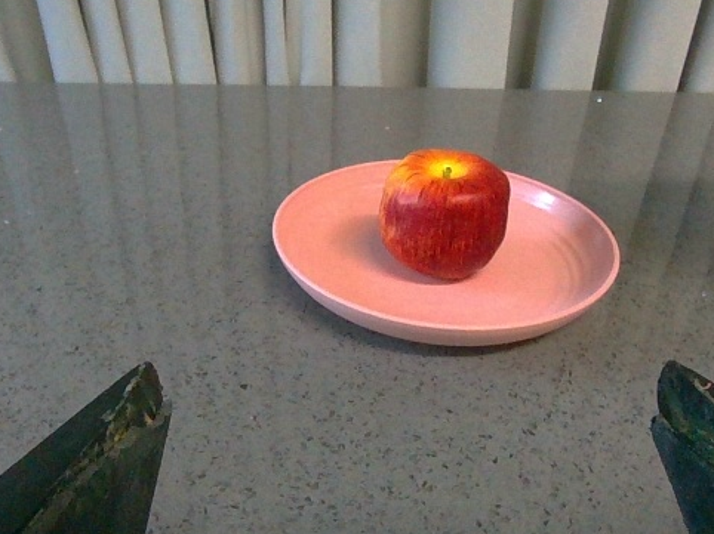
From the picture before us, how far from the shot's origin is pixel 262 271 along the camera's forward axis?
0.35 metres

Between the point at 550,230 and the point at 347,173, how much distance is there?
0.14 metres

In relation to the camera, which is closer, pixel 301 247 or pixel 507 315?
pixel 507 315

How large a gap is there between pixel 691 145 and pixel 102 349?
55.1 centimetres

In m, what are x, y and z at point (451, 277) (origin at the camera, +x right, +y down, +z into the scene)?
(0.052, 0.006, 0.328)

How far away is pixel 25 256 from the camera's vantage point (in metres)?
0.36

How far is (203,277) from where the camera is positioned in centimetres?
34.3

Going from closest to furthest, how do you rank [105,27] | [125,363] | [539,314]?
[125,363]
[539,314]
[105,27]

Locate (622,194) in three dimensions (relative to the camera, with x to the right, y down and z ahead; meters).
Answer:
(0.209, -0.057, 0.465)

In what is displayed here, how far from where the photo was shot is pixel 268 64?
70.4cm

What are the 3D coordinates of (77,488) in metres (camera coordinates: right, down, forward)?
(-0.034, 0.027, 0.072)

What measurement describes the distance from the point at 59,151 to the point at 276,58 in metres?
0.29

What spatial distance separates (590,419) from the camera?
257 mm

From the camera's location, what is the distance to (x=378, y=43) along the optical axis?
68.9 centimetres

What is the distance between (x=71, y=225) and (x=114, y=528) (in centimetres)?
35.7

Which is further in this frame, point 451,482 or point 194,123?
point 194,123

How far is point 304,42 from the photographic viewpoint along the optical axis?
0.69 meters

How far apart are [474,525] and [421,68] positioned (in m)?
0.63

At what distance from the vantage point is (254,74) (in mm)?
711

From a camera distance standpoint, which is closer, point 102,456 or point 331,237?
point 102,456

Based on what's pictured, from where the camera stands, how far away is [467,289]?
0.33 metres

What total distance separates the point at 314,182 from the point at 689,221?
271 millimetres

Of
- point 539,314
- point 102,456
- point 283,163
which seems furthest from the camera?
point 283,163
